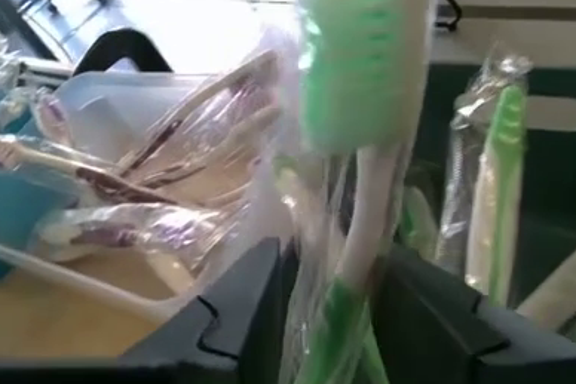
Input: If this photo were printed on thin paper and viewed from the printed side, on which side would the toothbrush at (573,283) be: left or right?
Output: right
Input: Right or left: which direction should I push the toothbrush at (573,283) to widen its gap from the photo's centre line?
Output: right
